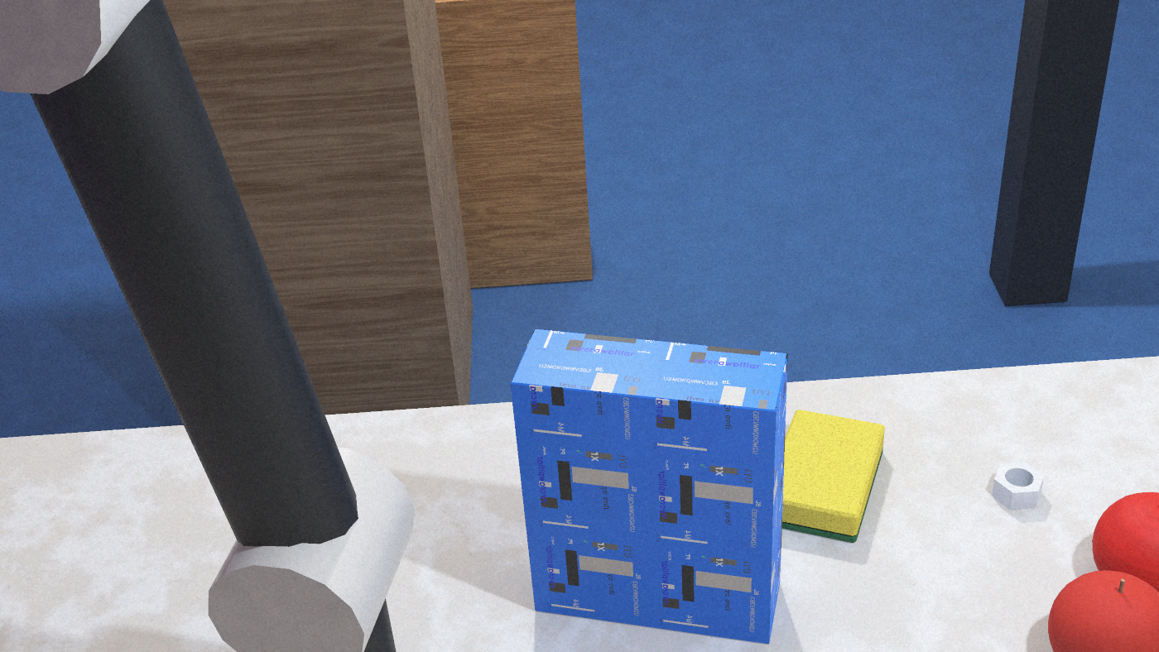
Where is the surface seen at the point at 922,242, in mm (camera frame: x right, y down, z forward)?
(593, -145, 2484)

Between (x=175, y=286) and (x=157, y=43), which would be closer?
(x=157, y=43)

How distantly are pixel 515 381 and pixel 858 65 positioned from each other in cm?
232.4

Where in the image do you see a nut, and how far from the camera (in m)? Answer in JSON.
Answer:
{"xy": [1021, 478], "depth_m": 1.075}

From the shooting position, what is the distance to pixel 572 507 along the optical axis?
936 millimetres

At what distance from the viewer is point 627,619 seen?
0.99 metres

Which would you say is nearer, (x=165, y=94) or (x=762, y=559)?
(x=165, y=94)

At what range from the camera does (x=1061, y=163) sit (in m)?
2.16

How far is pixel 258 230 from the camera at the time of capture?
71.84 inches

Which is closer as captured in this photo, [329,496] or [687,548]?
[329,496]

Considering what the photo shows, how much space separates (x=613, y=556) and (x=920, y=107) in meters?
2.12

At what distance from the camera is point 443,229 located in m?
1.95

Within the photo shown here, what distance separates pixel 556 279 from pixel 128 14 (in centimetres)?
184.9

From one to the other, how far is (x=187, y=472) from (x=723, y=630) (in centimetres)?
45.4

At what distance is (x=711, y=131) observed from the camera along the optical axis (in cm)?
284.6

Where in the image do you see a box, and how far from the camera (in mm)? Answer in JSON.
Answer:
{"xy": [652, 481], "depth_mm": 905}

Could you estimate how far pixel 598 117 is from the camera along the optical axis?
2.92 metres

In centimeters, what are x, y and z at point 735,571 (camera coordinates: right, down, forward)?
(10.1, 16.0, 93.5)

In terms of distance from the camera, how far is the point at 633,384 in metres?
0.88
